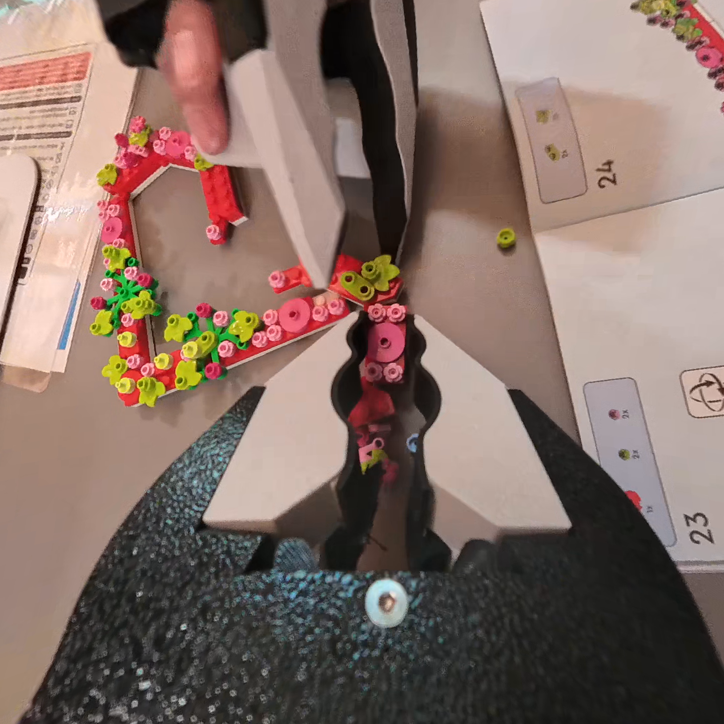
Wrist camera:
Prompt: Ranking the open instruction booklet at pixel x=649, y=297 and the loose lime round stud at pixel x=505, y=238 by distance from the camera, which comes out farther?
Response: The loose lime round stud.

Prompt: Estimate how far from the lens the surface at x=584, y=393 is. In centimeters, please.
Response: 12.8 centimeters.

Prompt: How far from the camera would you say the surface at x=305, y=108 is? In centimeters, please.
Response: 9.8 centimeters.

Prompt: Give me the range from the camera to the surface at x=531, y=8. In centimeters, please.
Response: 15.8 centimeters.

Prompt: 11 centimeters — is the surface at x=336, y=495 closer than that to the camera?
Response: Yep.

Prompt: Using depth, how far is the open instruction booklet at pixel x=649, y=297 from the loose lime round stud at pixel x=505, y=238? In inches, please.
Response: 2.3 inches.

